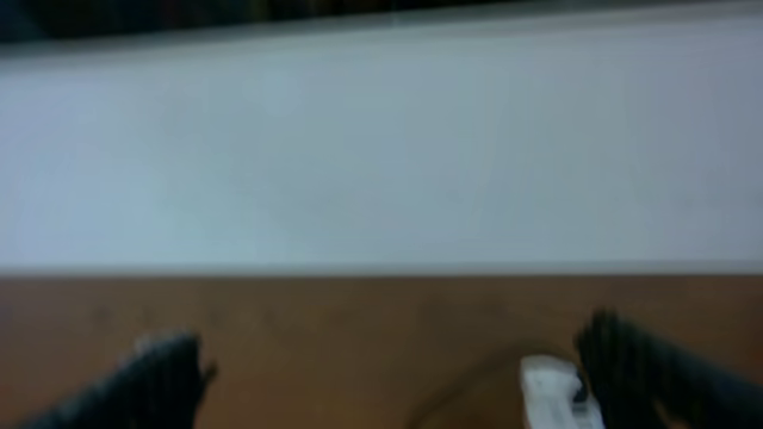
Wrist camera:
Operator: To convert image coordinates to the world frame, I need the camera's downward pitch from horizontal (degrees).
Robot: 30°
